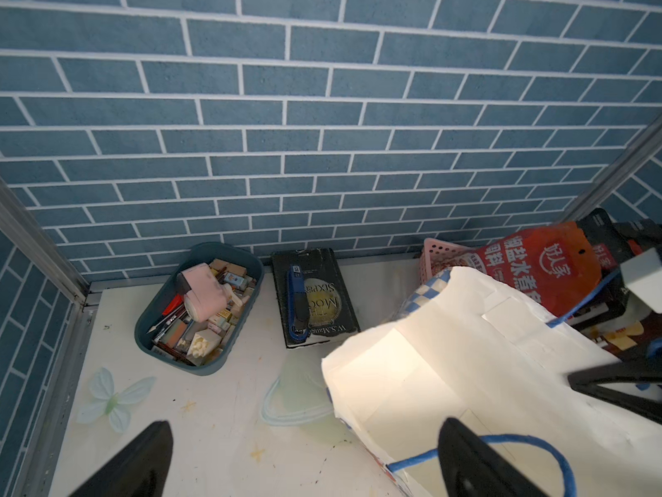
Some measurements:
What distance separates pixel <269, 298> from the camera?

Close to 0.582 m.

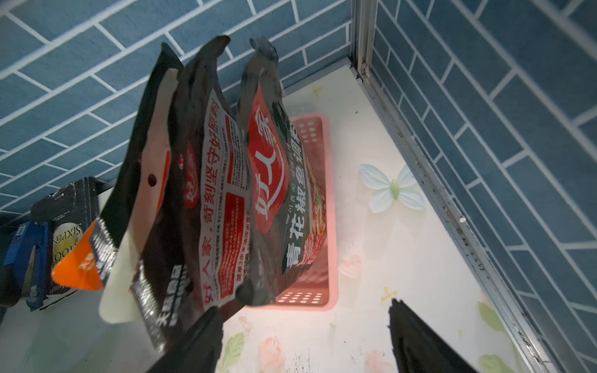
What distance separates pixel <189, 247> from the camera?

Close to 0.124 m.

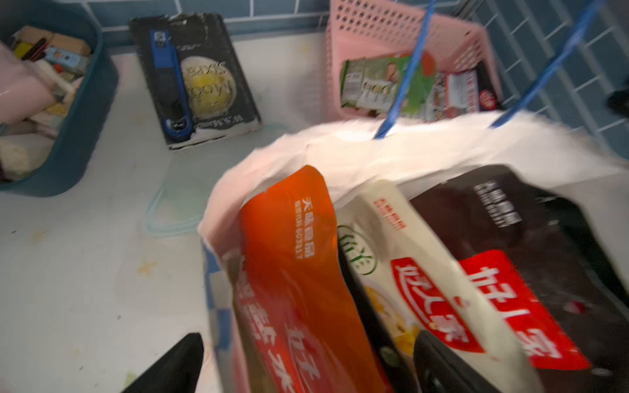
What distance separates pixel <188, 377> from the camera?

Close to 0.082 m.

